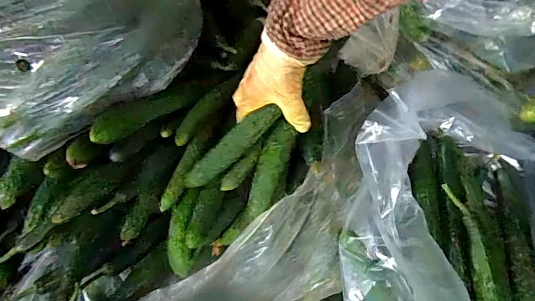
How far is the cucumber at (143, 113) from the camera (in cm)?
48.6
